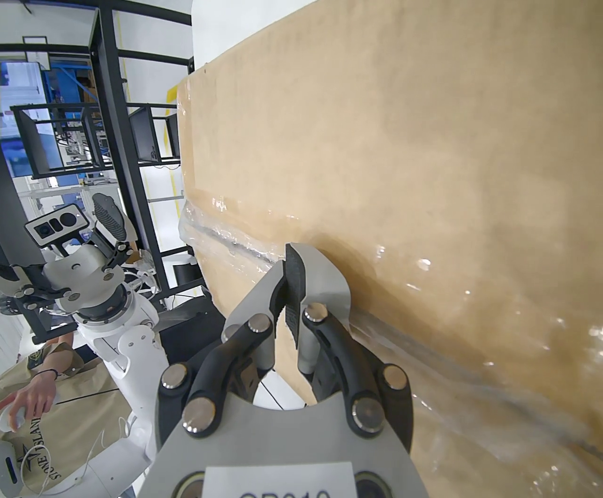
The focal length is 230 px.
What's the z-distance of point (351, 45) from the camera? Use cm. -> 7.8 centimeters
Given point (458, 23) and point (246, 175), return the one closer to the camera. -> point (458, 23)
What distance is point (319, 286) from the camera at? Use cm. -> 9.1 centimeters
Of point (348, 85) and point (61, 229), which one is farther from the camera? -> point (61, 229)
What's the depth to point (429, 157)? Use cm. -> 6.9 centimeters
